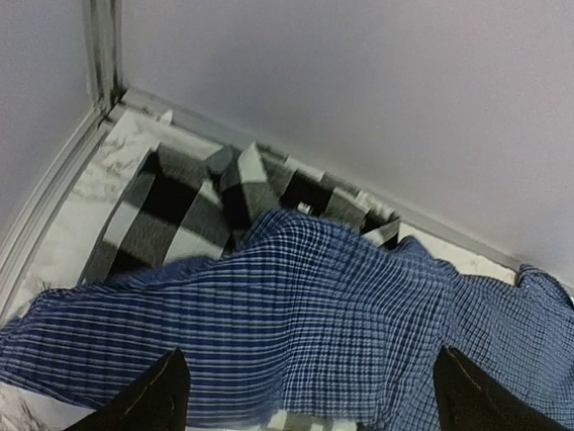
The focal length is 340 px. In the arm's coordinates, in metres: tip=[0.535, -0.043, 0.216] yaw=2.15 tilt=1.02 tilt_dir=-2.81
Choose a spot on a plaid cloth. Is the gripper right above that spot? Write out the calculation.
Plaid cloth: pixel (314, 322)
Going straight down, the gripper lands at: (245, 374)
Error right in the image ≈ 0.051 m
Error up in the image ≈ 0.038 m
Image right, in the arm's axes = (cos(yaw), sin(yaw)) = (cos(2.15), sin(2.15)) = (-0.547, 0.837)
Image up, in the arm's axes = (-sin(yaw), cos(yaw)) = (-0.837, -0.547)
Move = error right * image right + error up * image up = 0.051 * (-0.547, 0.837) + 0.038 * (-0.837, -0.547) = (-0.060, 0.022) m
Goal = tip + move = (0.535, -0.043) + (-0.060, 0.022) = (0.475, -0.021) m
Distance to move = sqrt((-0.060)^2 + 0.022^2) = 0.064 m
Lined up (within 0.02 m)? 0.064 >= 0.02, so no
